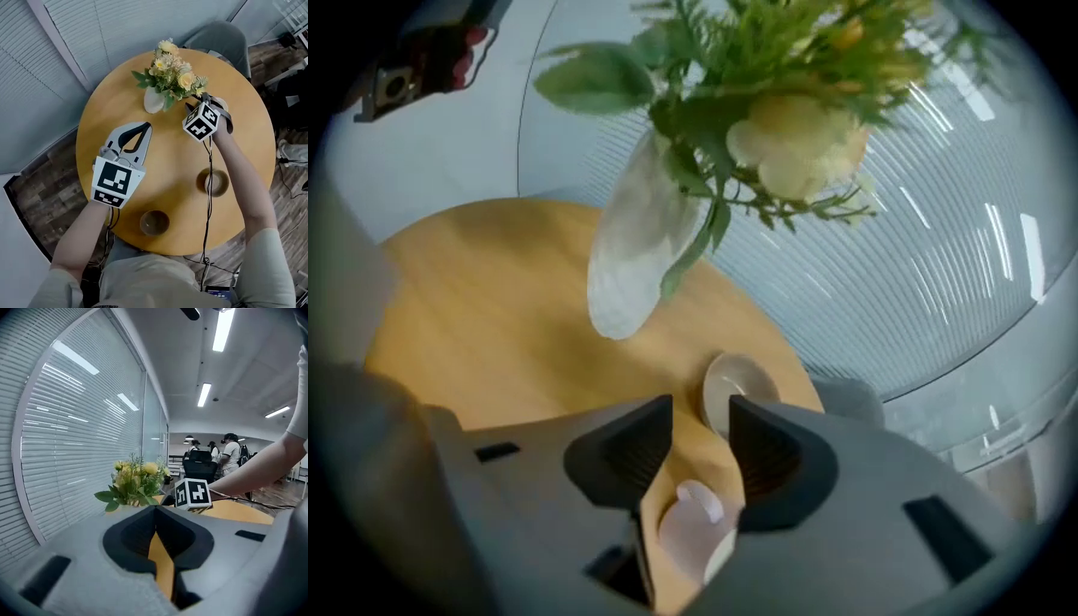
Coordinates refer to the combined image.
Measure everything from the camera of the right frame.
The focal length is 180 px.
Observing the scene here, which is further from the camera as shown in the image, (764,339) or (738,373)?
(764,339)

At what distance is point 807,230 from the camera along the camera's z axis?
35.9 centimetres

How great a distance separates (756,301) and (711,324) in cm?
27.3

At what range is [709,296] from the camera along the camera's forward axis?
0.331 m

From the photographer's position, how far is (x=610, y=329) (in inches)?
7.31

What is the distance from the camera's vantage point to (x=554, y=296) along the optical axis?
0.192 metres

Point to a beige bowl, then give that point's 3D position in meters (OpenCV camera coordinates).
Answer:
(738,389), at (0.057, 0.119, 0.248)

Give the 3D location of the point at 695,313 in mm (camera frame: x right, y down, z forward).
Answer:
(-6, 10, 290)

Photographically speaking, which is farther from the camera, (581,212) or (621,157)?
(621,157)

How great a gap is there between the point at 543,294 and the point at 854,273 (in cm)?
59.4

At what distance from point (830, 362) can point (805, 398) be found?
0.314 m

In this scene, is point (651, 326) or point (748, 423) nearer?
point (748, 423)

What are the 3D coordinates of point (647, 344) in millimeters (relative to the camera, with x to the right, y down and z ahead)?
(-64, 47, 221)

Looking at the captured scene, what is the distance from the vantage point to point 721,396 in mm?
228

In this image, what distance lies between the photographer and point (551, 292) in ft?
0.630

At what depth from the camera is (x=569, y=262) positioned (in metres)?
0.229

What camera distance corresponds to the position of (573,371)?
16.1cm

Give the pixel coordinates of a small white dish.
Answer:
(689, 532)

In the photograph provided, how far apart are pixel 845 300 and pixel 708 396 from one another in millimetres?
430
